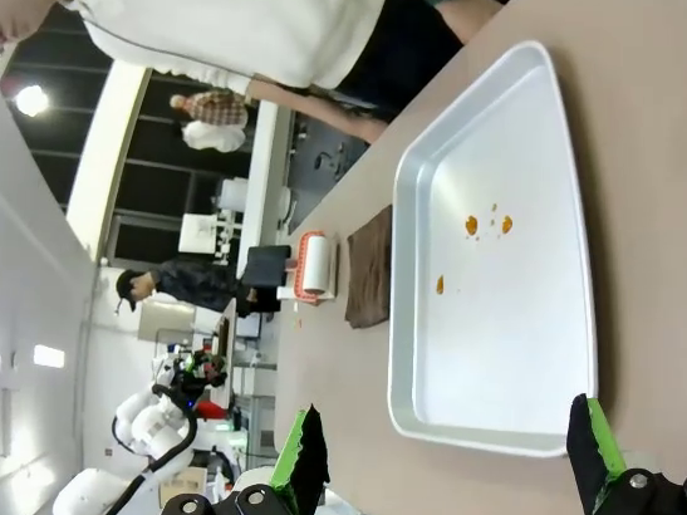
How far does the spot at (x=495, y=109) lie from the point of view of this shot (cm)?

44.2

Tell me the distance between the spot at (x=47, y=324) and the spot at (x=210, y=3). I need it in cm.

422.5

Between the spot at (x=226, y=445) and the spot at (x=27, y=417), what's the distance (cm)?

230.0

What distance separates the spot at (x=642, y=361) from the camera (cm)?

24.4

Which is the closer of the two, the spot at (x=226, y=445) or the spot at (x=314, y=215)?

spot at (x=314, y=215)

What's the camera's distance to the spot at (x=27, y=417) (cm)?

312.3

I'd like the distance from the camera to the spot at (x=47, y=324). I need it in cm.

373.8

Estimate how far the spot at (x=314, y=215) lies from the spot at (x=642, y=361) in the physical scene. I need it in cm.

86.1

